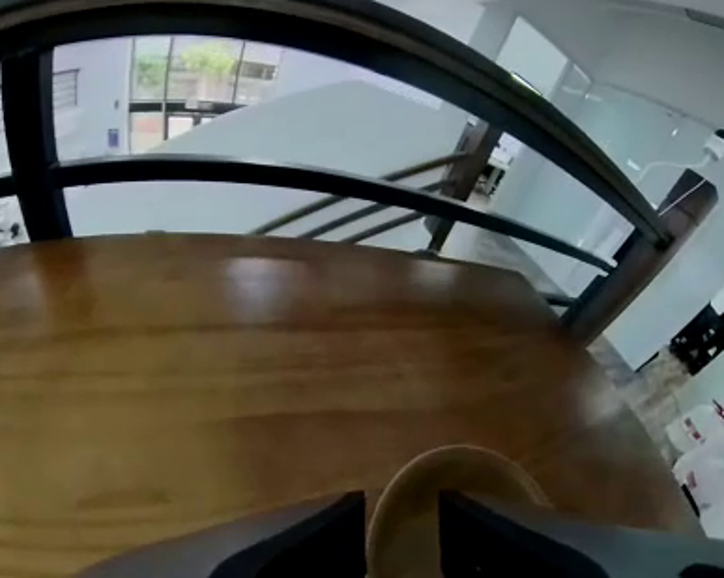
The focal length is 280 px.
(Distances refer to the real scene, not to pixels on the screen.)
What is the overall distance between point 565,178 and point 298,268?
3.77 m

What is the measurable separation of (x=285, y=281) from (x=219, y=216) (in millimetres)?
1772

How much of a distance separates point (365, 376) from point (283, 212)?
186.5 centimetres

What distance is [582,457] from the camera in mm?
201

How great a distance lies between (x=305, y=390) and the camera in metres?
0.20

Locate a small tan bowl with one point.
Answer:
[408,567]

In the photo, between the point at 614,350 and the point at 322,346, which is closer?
the point at 322,346

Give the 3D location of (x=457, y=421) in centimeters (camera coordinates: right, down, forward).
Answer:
(7.8, 10.9, 20.6)

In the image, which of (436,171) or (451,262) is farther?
(436,171)

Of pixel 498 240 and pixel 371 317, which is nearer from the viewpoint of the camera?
pixel 371 317

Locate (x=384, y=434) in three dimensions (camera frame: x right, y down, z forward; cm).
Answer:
(1.4, 10.4, 18.3)

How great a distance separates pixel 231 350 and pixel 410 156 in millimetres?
2019

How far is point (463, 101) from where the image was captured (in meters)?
0.37

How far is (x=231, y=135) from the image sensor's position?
1.56 metres

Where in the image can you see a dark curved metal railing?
[369, 40]

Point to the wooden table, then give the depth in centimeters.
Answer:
(180,375), 18.2 centimeters

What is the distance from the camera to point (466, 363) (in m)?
0.27

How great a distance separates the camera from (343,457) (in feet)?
0.54

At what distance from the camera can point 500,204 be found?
3629 millimetres

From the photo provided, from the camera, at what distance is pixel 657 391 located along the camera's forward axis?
1801 mm
